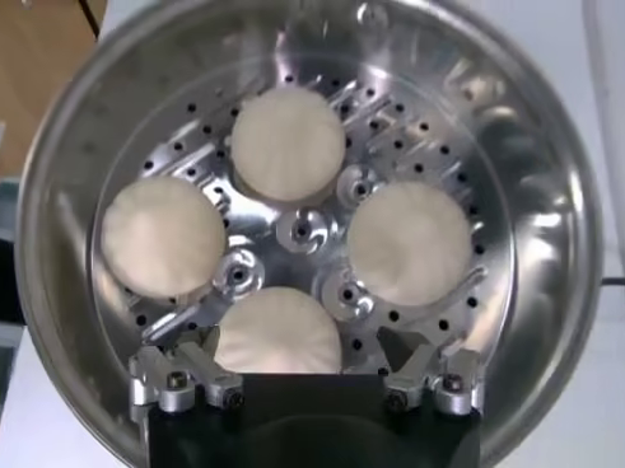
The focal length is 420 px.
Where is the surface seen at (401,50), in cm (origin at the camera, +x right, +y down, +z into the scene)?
(6.2, -12.9, 29.7)

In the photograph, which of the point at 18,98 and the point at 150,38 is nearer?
the point at 150,38

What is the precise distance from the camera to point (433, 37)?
267 mm

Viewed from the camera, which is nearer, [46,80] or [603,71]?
[603,71]

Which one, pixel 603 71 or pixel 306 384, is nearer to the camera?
pixel 306 384

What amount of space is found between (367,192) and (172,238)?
136 millimetres

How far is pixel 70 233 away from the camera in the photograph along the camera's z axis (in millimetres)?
242

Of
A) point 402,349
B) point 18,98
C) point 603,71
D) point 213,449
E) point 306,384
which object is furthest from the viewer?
point 18,98

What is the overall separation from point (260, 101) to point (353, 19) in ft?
0.291

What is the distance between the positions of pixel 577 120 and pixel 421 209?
0.367 metres

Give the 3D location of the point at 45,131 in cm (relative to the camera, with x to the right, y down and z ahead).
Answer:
(-15.1, -5.8, 22.3)

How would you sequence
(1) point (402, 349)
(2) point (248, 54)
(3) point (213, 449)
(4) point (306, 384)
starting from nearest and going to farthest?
(3) point (213, 449) → (4) point (306, 384) → (1) point (402, 349) → (2) point (248, 54)

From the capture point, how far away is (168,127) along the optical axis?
304 mm

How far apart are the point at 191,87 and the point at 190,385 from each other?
9.48 inches

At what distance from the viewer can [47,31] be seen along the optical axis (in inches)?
56.95

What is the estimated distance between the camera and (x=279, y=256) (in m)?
0.282

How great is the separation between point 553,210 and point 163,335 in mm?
239

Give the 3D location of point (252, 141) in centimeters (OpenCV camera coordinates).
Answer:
(-3.9, -6.0, 26.9)

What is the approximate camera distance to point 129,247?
235mm

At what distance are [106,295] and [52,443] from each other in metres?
0.216

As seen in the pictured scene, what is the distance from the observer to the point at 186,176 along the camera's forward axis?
295 millimetres

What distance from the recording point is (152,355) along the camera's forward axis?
16.0cm

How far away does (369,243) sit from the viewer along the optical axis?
0.251 meters
